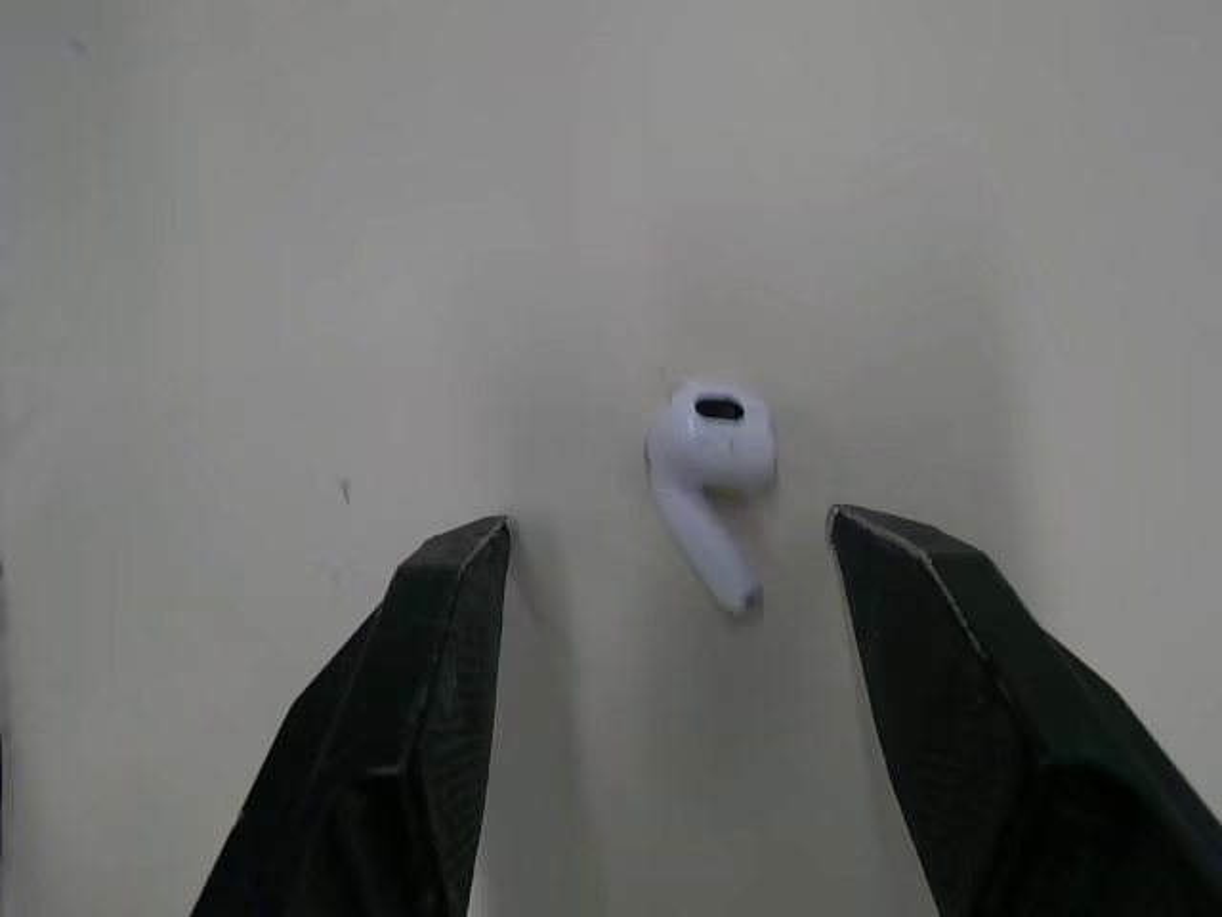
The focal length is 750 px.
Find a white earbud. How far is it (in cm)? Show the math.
Position in the image: (711, 440)
Edge pixels: (698, 572), (719, 384)
Size in pixels = √((719 − 698)² + (572 − 384)²) = 189 px
Physical size ≈ 2.5 cm
Distance = focal length × physical size ÷ size in pixels = 750 × 2.5 ÷ 189 = 9.9 cm
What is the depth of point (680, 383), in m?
0.10
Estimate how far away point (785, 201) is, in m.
0.10
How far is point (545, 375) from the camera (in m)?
0.10
